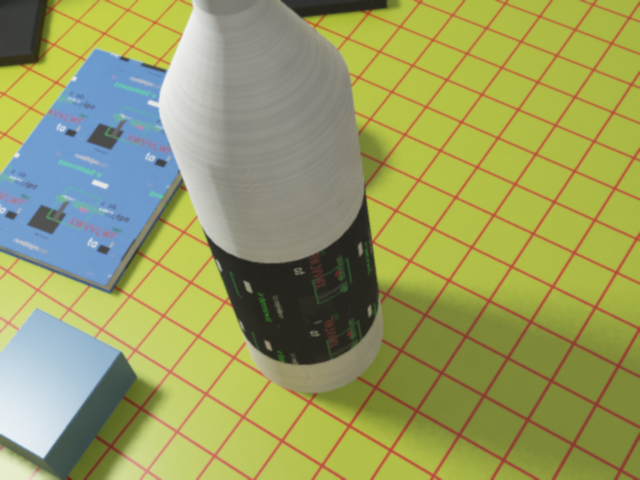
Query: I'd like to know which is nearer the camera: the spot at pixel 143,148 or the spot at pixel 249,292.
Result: The spot at pixel 249,292.
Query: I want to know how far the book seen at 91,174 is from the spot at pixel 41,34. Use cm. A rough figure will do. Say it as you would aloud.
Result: Sixteen centimetres.
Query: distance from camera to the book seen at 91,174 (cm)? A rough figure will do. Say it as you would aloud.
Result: Seventy-three centimetres.
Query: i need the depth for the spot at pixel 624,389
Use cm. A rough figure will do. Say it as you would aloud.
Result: Sixty-one centimetres.
